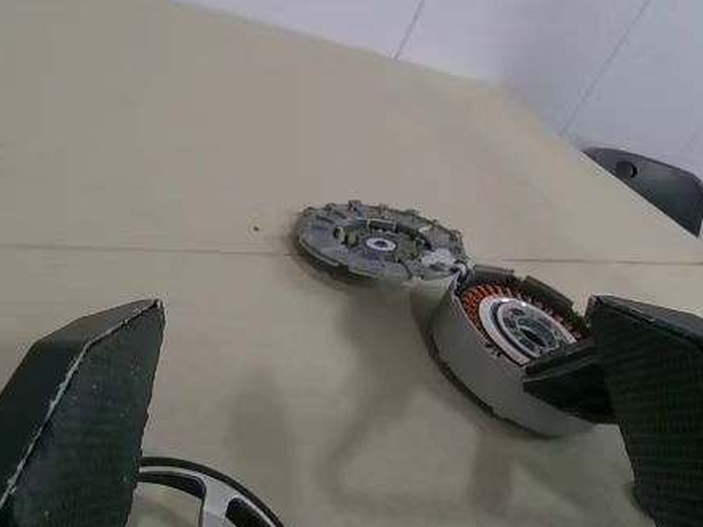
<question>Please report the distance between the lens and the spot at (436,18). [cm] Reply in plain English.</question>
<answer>The distance between the lens and the spot at (436,18) is 76.3 cm.</answer>
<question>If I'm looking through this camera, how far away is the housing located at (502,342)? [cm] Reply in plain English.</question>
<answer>The z-distance from the camera to the housing located at (502,342) is 28.3 cm.</answer>
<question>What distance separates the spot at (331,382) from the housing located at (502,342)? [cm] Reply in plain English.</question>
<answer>A string stretched from the spot at (331,382) to the housing located at (502,342) would measure 8.3 cm.</answer>
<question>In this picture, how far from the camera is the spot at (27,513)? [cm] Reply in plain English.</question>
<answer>In this image, the depth of the spot at (27,513) is roughly 5.9 cm.</answer>
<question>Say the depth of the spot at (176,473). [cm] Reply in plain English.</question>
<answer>The distance between the lens and the spot at (176,473) is 17.3 cm.</answer>
